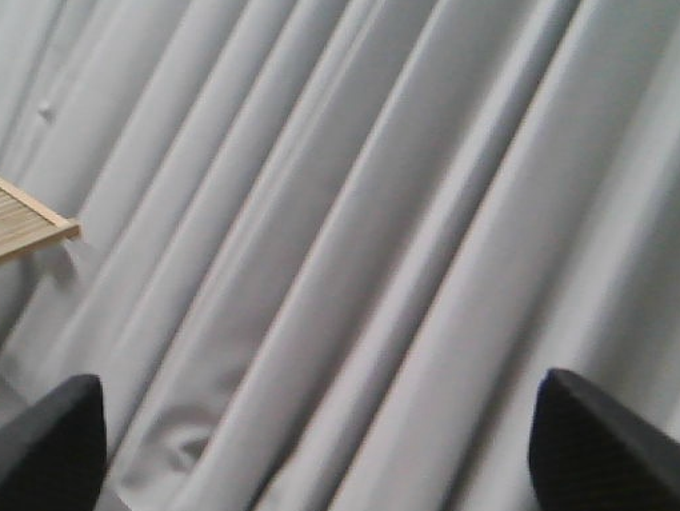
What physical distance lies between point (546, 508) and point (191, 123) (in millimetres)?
863

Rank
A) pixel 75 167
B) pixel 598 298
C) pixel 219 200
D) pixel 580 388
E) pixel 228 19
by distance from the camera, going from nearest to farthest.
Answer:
pixel 580 388
pixel 598 298
pixel 219 200
pixel 228 19
pixel 75 167

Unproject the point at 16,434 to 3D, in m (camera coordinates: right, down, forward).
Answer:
(-0.044, 0.024, 0.090)

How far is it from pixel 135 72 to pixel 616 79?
29.17 inches

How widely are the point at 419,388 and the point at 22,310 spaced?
0.721m

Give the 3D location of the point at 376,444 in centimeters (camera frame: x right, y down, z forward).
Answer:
(3.6, 18.4, 64.2)

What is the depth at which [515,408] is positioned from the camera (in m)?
0.613

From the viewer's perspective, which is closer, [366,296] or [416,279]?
[416,279]

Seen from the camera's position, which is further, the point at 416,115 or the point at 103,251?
the point at 103,251

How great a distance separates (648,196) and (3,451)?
583 mm

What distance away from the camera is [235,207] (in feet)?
2.816

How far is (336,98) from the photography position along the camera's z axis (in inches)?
30.57

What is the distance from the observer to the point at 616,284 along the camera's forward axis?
0.569 meters

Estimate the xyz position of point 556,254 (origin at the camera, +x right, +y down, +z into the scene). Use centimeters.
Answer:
(21.1, -0.1, 64.1)

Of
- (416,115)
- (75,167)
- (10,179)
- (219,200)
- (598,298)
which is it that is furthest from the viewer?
(10,179)

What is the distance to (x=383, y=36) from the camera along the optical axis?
76.6 cm

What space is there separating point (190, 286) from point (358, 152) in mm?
284

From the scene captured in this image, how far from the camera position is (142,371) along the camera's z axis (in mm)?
860

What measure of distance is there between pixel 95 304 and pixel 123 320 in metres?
0.057

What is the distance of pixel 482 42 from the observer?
0.714 metres

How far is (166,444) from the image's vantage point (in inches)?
31.74

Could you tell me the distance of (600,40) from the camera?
2.055 feet

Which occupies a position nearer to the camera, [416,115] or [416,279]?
[416,279]
